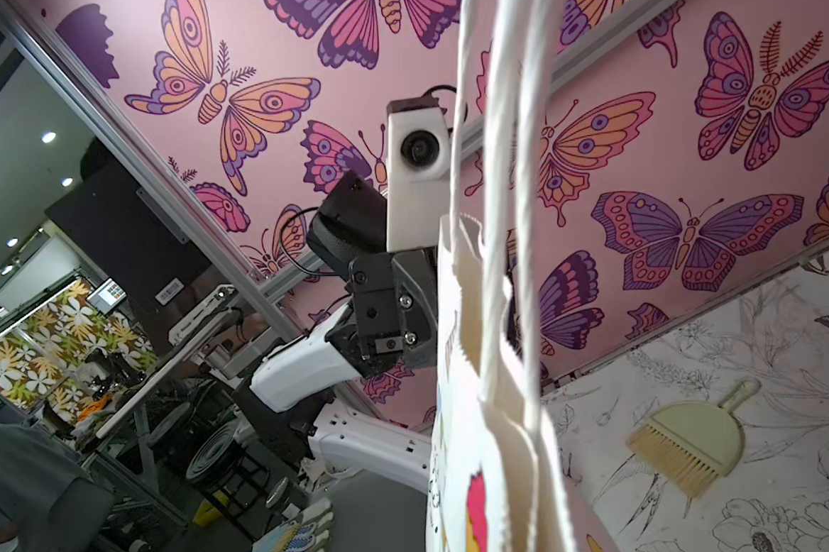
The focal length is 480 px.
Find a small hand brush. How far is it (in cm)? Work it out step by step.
Position in the image: (697, 442)
Edge pixels: (660, 474), (753, 381)
Size in pixels = sqrt((753 - 660)**2 + (474 - 381)**2) = 132 px
True size ~ 15.8 cm
Depth = focal length * true size / size in pixels = 480 * 15.8 / 132 = 57.5 cm
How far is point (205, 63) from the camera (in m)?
0.662
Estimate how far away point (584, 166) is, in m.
0.697
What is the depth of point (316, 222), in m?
0.359
